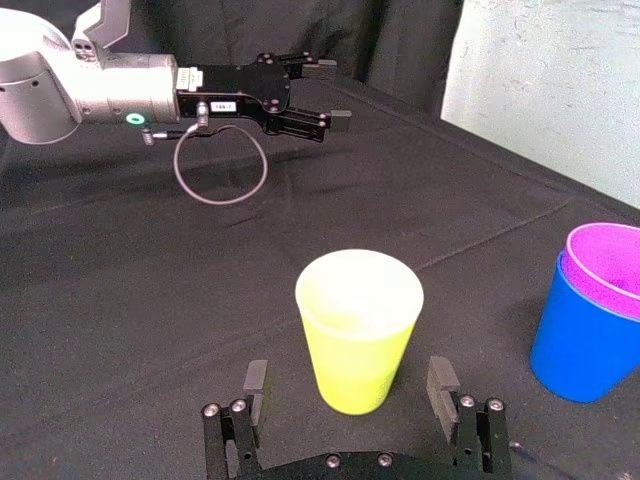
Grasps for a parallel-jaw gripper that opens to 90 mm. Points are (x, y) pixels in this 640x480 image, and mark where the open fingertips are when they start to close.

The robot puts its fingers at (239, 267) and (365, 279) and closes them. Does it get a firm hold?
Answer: No

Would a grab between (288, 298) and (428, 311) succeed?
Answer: Yes

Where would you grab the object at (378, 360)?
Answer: [[280, 321], [434, 334]]

